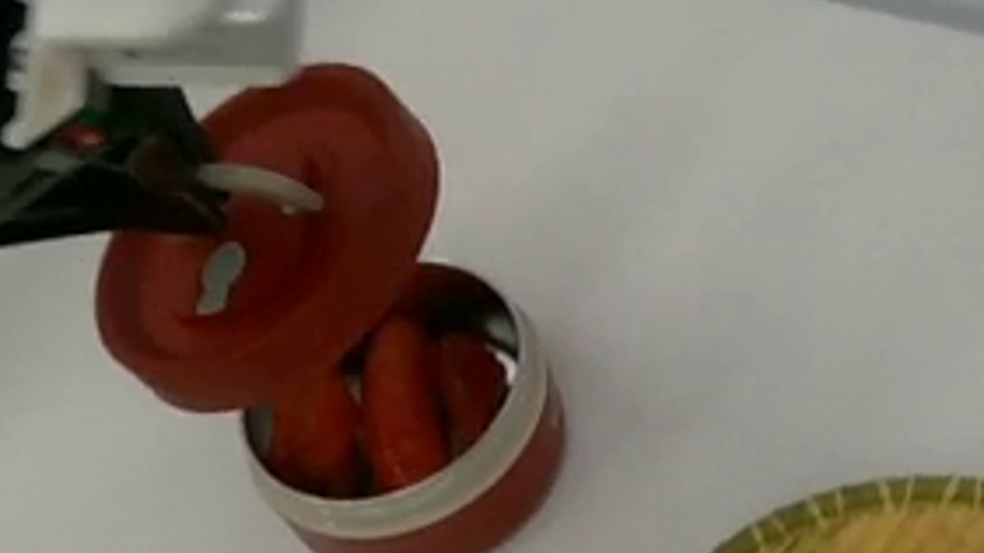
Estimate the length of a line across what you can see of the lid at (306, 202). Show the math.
Real size ~ 10.8 cm
Opposite edges: (162, 393), (391, 92)
Size in the image = sqrt((391 - 162)**2 + (393 - 92)**2) = 378 px
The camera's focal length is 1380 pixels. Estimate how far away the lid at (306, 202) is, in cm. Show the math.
Depth = focal length * real size / size in the image = 1380 * 10.8 / 378 = 39.4 cm
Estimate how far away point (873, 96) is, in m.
0.555
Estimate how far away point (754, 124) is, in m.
0.569
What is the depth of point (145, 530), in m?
0.560
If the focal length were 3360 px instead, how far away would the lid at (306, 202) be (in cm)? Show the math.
Depth = focal length * real size / size in the image = 3360 * 10.8 / 378 = 96.0 cm
